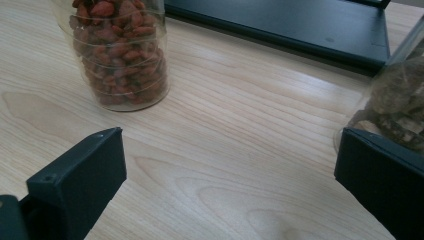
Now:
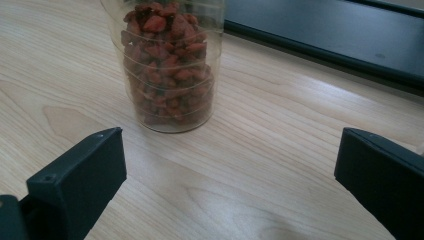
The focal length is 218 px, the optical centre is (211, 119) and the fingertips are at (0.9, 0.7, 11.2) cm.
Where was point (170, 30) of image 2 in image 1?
[118, 15]
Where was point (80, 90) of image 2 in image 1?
[42, 77]
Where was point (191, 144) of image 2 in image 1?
[144, 121]
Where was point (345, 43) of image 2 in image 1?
[299, 29]
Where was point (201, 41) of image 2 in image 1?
[149, 25]
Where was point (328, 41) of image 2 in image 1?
[284, 28]
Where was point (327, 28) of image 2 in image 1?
[284, 16]
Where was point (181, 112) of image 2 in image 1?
[132, 90]
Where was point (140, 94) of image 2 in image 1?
[91, 74]
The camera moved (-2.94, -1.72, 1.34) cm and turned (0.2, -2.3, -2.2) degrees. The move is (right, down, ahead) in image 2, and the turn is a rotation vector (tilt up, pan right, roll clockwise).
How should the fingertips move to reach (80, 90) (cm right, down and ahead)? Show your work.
Same point in image 1: (42, 77)
Lens distortion: small
Without the rotation = (42, 77) rotated by (-0.2, 2.3, 2.2) degrees = (57, 73)
Shift in x = 57 - 80 = -23 px
Pixels from centre = 57 - 211 = -154 px
Depth = (focal length · move right - pixels from centre · move ahead) / shift = (218 · (-2.94) - (-154) · 1.34) / (-23) = (-640.92 - (-206.36)) / (-23) = -434.56 / (-23) = 18.9 cm
Right of the camera ≈ -11.5 cm
Down from the camera ≈ -2.6 cm
Offset = (right, down, depth) - fingertips = (-11.5, -2.6, 18.9) - (0.9, 0.7, 11.2) = (-12.4, -3.3, 7.7) cm
If I closed now, would that point be between the fingertips? no
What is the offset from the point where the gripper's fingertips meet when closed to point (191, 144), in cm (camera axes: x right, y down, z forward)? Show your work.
Same point in image 1: (144, 121)
Lens distortion: small
Without the rotation = (144, 121) rotated by (-0.2, 2.3, 2.2) degrees = (153, 119)
Shift in x = 153 - 191 = -38 px
Pixels from centre = 153 - 211 = -58 px
Depth = (focal length · move right - pixels from centre · move ahead) / shift = (218 · (-2.94) - (-58) · 1.34) / (-38) = (-640.92 - (-77.72)) / (-38) = -563.2 / (-38) = 14.8 cm
Right of the camera = (x - centre x) · depth / focal length = (191 - 211) · 14.8 / 218 = -1.4 cm
Down from the camera = (y - centre y) · depth / focal length = (144 - 119) · 14.8 / 218 = 1.7 cm
Offset = (right, down, depth) - fingertips = (-1.4, 1.7, 14.8) - (0.9, 0.7, 11.2) = (-2.3, 1.0, 3.6) cm
If I closed now, would that point be between the fingertips? no
